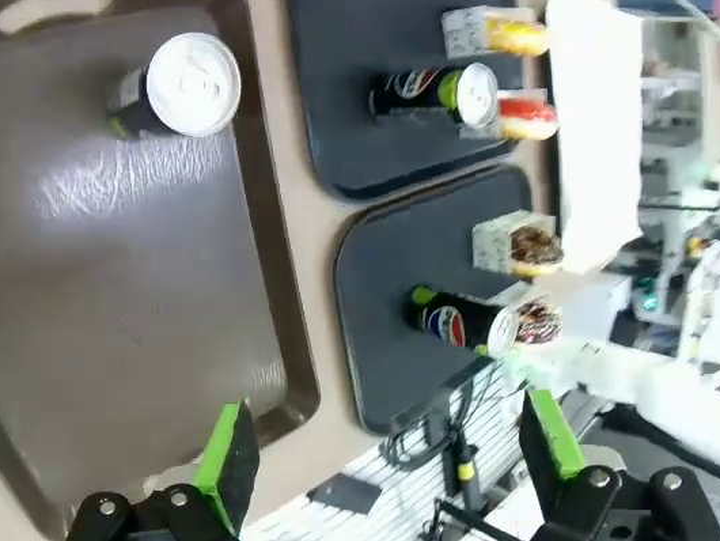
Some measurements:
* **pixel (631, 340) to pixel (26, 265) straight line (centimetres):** 273.3
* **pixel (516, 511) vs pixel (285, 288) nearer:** pixel (285, 288)
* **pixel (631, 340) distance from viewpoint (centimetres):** 238.9
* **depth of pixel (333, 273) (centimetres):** 46.3
